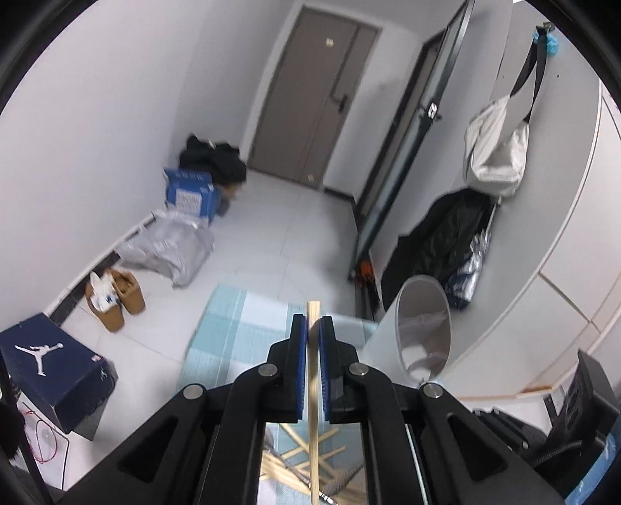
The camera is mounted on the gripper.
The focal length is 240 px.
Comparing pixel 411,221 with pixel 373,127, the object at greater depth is pixel 373,127.
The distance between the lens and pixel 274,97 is 2.0m.
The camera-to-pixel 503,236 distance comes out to 0.5m.
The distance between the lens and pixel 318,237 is 1.6m.
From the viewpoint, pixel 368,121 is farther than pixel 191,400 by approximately 2.0m.
